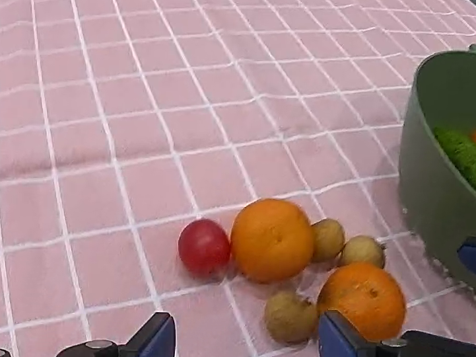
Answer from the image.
Prompt: Which edge of the photo, right or left, is the yellow-green fruit near [329, 237] farther from?
Response: left

Prompt: To keep the yellow-green fruit near [329, 237] from colliding with the red tomato near [204, 252], which sideways direction in the image should it not be moved, right or left?
Response: left

